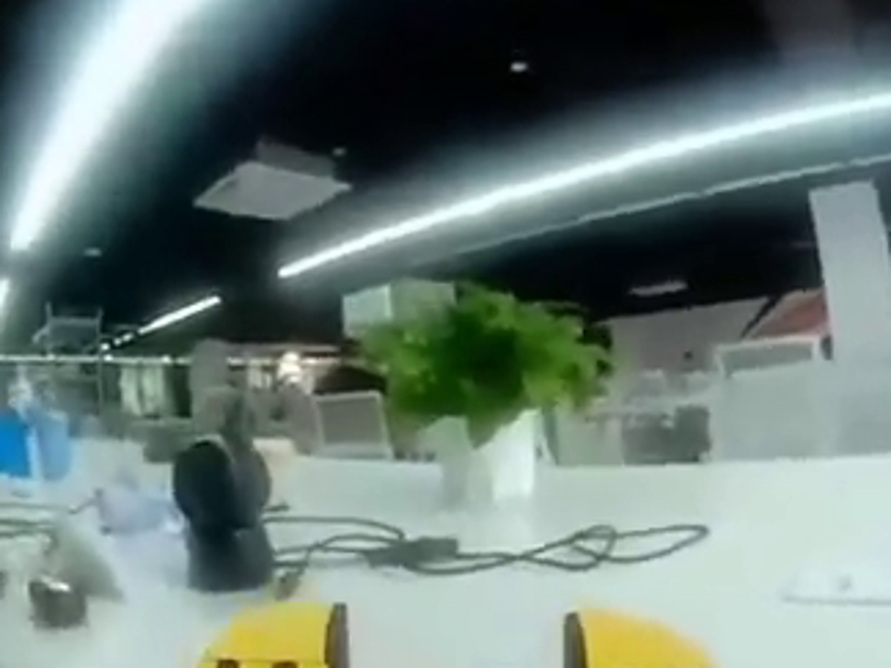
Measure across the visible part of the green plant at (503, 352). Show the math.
Actual size: about 30.3 cm
Opposite edges: (389, 396), (584, 322)
Size in pixels = sqrt((584 - 389)^2 + (396 - 322)^2) = 209 px
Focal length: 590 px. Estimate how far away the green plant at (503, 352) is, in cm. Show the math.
Depth = focal length * actual size / size in pixels = 590 * 30.3 / 209 = 85.5 cm
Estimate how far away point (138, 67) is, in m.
2.621
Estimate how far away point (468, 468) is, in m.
0.835
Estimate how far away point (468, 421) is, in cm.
80.8
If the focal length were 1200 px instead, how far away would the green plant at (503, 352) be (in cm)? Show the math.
Depth = focal length * actual size / size in pixels = 1200 * 30.3 / 209 = 174.0 cm
